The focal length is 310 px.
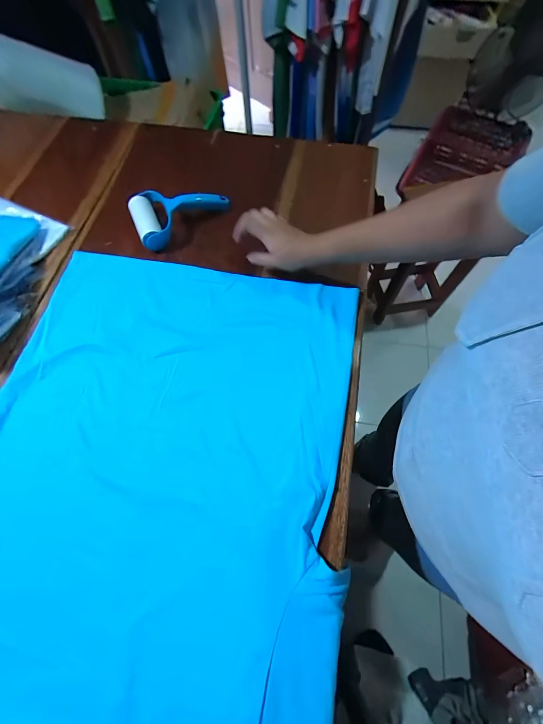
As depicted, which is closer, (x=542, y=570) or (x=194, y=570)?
(x=542, y=570)

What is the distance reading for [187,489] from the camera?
421 mm

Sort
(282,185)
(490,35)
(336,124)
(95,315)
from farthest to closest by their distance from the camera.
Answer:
(490,35), (336,124), (282,185), (95,315)

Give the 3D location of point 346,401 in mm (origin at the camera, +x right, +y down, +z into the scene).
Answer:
(115, 60, 464)

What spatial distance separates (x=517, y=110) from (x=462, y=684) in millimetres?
2211

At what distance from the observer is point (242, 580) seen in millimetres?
376

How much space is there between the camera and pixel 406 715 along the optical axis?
79.7 cm

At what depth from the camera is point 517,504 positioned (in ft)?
0.540

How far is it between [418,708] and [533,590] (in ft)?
3.536

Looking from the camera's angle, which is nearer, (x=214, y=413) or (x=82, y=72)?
(x=214, y=413)

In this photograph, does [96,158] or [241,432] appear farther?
[96,158]

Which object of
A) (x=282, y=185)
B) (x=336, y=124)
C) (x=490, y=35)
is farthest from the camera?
(x=490, y=35)

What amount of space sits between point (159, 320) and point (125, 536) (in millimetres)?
328

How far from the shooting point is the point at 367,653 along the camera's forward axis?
0.882 metres

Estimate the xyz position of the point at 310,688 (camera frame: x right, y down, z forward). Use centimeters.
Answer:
(4.3, 35.9, 33.6)

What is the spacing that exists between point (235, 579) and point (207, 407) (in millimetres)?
231

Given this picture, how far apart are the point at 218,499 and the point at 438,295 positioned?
52.94 inches

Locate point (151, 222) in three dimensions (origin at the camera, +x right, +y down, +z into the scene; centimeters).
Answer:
(-22.6, -26.4, 57.8)

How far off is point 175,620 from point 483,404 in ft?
1.343

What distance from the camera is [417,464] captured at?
329mm

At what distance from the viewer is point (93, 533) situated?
1.276 feet

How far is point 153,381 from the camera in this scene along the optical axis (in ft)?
1.607

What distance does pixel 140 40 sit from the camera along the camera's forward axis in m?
1.009
